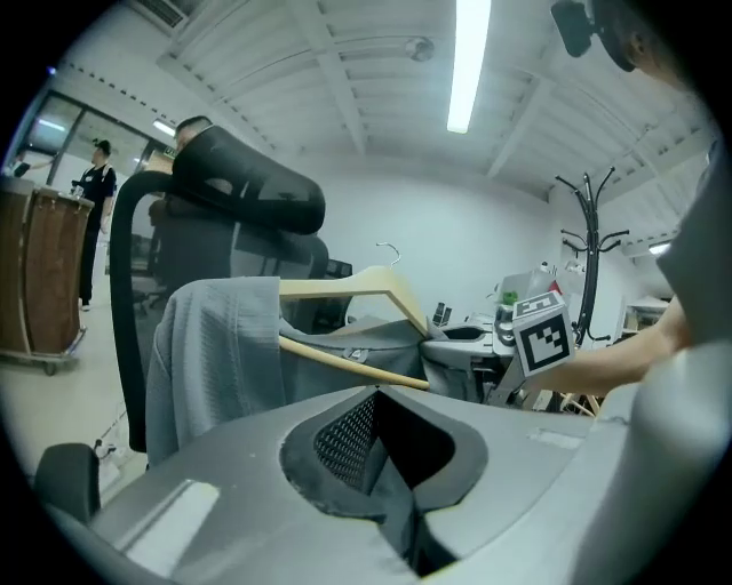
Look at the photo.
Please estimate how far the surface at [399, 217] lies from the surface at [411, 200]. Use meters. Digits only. 0.26
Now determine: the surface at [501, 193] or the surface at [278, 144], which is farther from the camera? surface at [278, 144]
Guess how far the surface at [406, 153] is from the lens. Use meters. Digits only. 1.84
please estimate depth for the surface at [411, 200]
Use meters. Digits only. 1.83
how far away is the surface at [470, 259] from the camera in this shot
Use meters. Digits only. 1.70
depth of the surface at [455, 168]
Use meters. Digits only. 1.72
